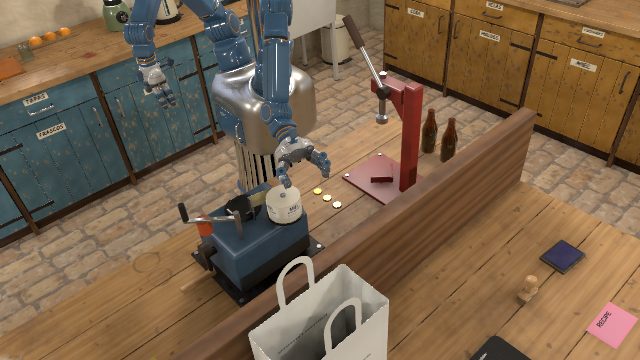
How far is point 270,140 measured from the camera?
1.95 meters

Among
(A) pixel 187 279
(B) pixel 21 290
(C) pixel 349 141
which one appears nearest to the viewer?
(A) pixel 187 279

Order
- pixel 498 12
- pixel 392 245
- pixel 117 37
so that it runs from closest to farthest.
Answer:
pixel 392 245 < pixel 117 37 < pixel 498 12

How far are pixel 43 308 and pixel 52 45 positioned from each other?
150.5 cm

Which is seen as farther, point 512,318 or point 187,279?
point 187,279

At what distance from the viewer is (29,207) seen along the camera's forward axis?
9.240ft

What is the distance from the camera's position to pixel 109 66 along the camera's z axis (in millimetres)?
2759

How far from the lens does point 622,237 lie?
59.06 inches

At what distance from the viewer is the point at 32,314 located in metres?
2.50

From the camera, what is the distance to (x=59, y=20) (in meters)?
3.06

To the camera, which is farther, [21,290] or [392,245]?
[21,290]

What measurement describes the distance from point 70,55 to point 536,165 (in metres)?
2.88

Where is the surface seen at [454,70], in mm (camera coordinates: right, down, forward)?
(987, -804, 3623)

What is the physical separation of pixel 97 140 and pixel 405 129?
6.884 ft

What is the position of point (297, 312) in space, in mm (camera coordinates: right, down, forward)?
(-49, 289, 1075)

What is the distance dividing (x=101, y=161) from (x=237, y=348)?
2.32m

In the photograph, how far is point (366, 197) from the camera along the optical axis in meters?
1.71

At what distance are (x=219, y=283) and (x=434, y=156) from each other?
924 millimetres

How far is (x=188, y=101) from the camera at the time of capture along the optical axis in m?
3.21

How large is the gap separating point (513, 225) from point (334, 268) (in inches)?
28.37

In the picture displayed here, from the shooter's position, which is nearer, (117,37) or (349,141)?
(349,141)

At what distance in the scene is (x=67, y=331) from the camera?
1.37 metres

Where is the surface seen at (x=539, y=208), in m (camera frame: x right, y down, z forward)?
(0.719, 0.093, 1.617)
